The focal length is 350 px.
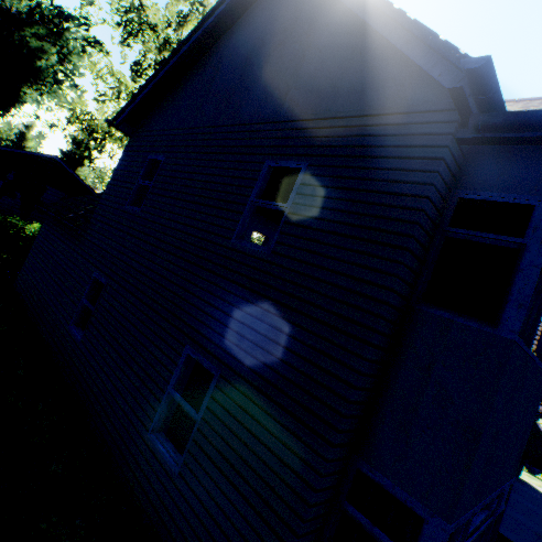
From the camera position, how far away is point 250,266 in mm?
5671

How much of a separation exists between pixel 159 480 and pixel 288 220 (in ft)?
14.5

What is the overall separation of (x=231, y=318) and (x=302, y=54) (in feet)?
16.8

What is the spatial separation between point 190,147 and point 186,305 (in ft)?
13.4

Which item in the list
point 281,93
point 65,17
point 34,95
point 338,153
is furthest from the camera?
point 34,95

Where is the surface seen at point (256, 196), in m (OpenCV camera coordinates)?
(-0.26, -1.32, 6.16)

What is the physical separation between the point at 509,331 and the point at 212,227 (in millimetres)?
4968

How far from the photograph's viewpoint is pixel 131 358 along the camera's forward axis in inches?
280

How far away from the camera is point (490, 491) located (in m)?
4.76

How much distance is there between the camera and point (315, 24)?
6.55m

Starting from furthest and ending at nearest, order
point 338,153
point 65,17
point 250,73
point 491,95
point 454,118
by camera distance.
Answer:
1. point 65,17
2. point 250,73
3. point 338,153
4. point 454,118
5. point 491,95

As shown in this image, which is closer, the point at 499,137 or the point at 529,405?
the point at 499,137

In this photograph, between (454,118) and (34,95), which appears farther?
(34,95)

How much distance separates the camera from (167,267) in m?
7.31

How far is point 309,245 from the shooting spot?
5000 mm

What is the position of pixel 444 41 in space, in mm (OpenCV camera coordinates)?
(1949, -2582, 3782)

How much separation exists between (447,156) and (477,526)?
5.18 m

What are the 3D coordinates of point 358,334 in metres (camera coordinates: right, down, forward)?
(1.02, 0.73, 4.10)

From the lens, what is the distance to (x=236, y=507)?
4.50m

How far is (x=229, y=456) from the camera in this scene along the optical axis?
15.8 feet

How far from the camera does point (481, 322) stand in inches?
150

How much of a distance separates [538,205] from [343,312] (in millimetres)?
2444

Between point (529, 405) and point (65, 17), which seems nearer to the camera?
point (529, 405)
